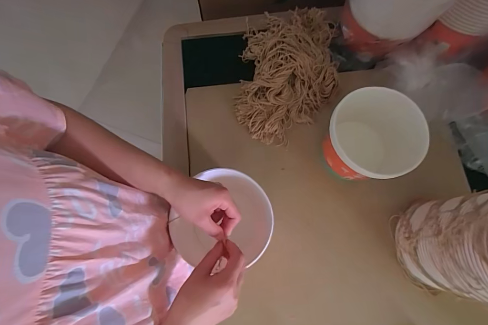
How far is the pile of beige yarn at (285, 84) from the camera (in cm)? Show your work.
Opposite edges: (284, 15), (283, 144)
True size ≈ 28.8 cm
Size in the image = √((284 − 283)² + (144 − 15)²) = 129 px
Focal length ≈ 280 px
Depth = focal length × true size ÷ size in the image = 280 × 28.8 ÷ 129 = 62.5 cm
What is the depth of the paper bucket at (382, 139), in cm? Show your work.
Opposite edges: (323, 143), (429, 142)
True size ≈ 20.9 cm
Size in the image = √((429 − 323)² + (143 − 142)²) = 106 px
Depth = focal length × true size ÷ size in the image = 280 × 20.9 ÷ 106 = 55.2 cm
